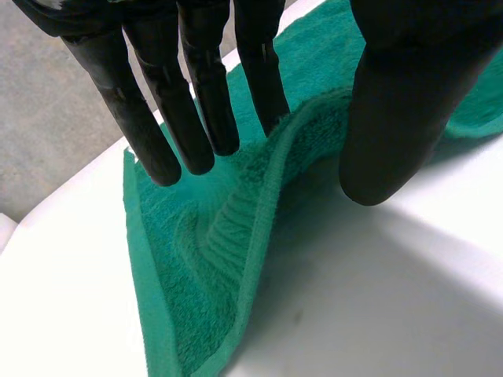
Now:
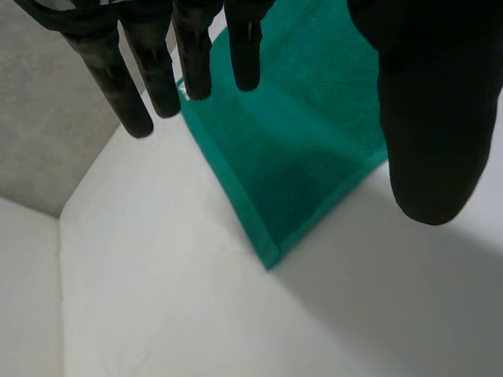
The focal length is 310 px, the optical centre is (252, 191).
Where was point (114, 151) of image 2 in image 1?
[100, 165]
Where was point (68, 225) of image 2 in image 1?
[21, 233]
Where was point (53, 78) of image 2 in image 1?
[62, 74]
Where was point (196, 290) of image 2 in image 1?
out of view
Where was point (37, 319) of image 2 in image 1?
out of view
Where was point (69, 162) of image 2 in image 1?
[51, 165]
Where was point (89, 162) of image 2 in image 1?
[74, 171]
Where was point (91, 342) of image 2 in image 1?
out of view
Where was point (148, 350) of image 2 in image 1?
out of view
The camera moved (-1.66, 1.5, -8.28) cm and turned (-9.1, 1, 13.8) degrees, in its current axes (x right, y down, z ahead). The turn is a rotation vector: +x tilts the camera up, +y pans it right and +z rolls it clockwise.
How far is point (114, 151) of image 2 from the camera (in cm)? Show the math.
Same point in image 1: (100, 165)
Lens distortion: small
Corrected for the turn = (100, 165) rotated by (9.1, -1, -13.8) degrees = (83, 154)
Disparity in x = 83 - 114 = -31 px
Pixels from centre = 83 - 252 = -169 px
Depth = (focal length · move right - pixels from centre · move ahead) / disparity = (310 · (-1.66) - (-169) · (-8.28)) / (-31) = (-514.6 - 1399.32) / (-31) = -1913.92 / (-31) = 61.7 cm
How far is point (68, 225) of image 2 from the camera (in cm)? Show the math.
Same point in image 1: (21, 233)
Lens distortion: small
Corrected for the turn = (21, 233) rotated by (9.1, -1, -13.8) degrees = (29, 238)
Disparity in x = 29 - 68 = -39 px
Pixels from centre = 29 - 252 = -223 px
Depth = (focal length · move right - pixels from centre · move ahead) / disparity = (310 · (-1.66) - (-223) · (-8.28)) / (-39) = (-514.6 - 1846.44) / (-39) = -2361.04 / (-39) = 60.5 cm
